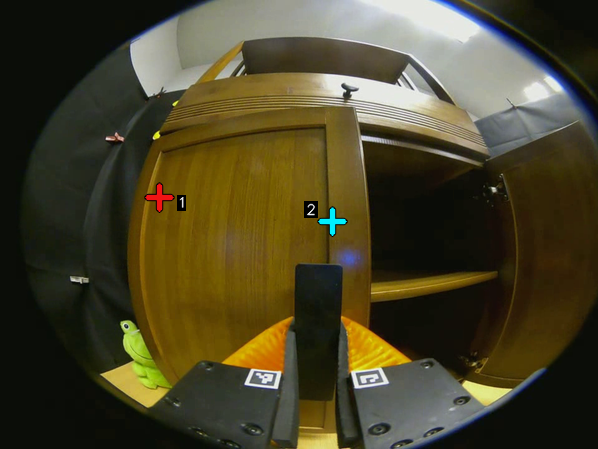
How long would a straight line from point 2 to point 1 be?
20.5 cm or so.
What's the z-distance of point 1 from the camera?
Maybe 19.9 cm.
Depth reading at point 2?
Estimated at 17.5 cm.
